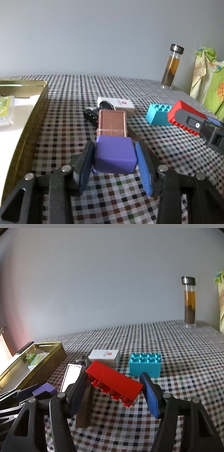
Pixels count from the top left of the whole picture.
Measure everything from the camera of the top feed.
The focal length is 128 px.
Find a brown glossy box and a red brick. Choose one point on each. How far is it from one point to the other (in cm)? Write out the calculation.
Brown glossy box: at (112, 122), depth ~ 18.3 cm
Red brick: at (180, 105), depth ~ 15.5 cm
Gap across the image ~ 9.5 cm
Depth gap = 18.3 - 15.5 = 2.8 cm
Distance = sqrt(gap across the image**2 + depth gap**2) = sqrt(9.5**2 + 2.8**2) = 9.9 cm
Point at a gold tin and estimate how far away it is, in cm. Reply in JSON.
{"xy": [39, 102], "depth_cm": 17.8}
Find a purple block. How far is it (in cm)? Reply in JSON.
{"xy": [114, 156], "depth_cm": 10.6}
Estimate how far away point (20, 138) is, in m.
0.105
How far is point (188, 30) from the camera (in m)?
0.510
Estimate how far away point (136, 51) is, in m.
0.503
